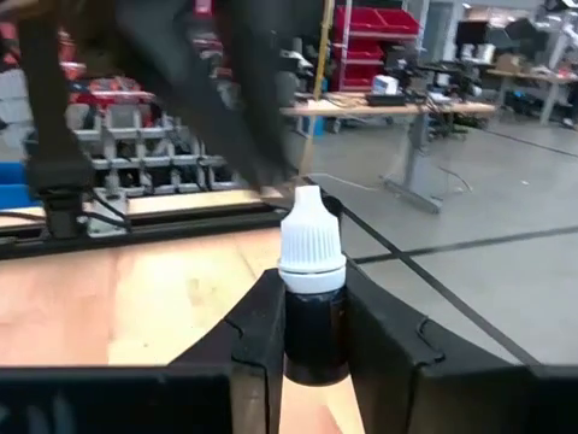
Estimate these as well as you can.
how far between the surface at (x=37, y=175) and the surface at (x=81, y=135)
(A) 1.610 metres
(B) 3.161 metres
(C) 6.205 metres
(A) 1.610 metres
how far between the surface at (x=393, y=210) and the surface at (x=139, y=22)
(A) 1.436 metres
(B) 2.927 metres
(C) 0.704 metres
(B) 2.927 metres
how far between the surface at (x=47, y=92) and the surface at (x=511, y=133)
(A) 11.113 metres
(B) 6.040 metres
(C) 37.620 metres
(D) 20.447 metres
(B) 6.040 metres
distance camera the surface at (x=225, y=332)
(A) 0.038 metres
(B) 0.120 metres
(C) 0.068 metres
(C) 0.068 metres
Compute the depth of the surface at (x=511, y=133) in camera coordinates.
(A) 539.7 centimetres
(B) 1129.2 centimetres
(A) 539.7 centimetres
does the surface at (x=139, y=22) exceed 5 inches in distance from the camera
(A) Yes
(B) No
(B) No
